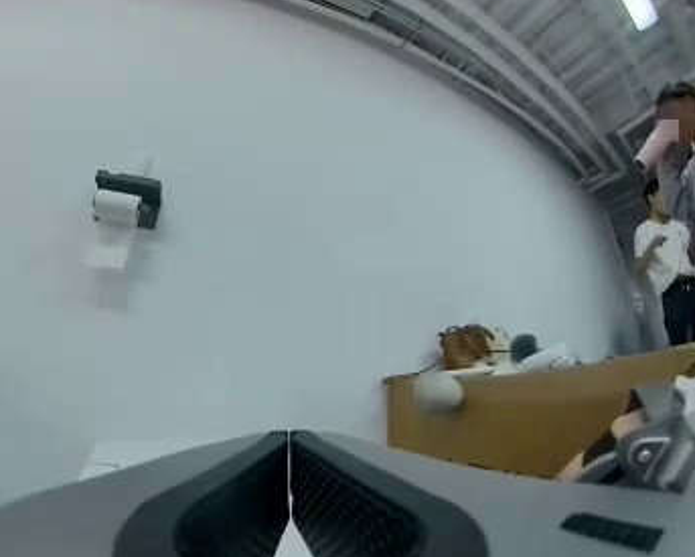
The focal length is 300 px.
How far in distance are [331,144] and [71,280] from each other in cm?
97.6

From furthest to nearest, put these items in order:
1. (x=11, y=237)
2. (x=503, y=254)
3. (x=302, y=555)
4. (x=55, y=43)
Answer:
(x=503, y=254) → (x=55, y=43) → (x=11, y=237) → (x=302, y=555)

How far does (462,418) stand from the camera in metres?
0.651

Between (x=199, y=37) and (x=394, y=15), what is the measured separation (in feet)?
4.012

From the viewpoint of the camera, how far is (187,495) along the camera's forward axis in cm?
5.7

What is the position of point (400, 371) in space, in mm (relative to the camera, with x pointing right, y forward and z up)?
(175, 973, -300)

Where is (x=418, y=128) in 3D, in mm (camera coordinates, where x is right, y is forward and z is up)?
(374, 1474, 753)

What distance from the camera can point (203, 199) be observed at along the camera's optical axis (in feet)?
2.612

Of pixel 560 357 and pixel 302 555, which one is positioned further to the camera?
pixel 560 357

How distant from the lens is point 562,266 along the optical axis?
1.924 metres

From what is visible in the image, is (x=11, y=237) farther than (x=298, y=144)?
No

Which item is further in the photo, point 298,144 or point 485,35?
point 485,35

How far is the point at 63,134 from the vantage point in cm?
61.4

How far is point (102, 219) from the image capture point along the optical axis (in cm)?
58.7

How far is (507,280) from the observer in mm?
1468

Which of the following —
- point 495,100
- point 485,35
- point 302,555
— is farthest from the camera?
point 495,100

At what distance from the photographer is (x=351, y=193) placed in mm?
1091

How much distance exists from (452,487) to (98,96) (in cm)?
121.7

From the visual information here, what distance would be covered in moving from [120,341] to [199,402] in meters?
0.242

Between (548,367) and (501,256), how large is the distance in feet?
3.402

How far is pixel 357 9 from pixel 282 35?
2.102ft

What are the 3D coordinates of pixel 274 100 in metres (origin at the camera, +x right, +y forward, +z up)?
(-0.258, 1.051, 0.688)

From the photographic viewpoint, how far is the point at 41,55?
60.7cm
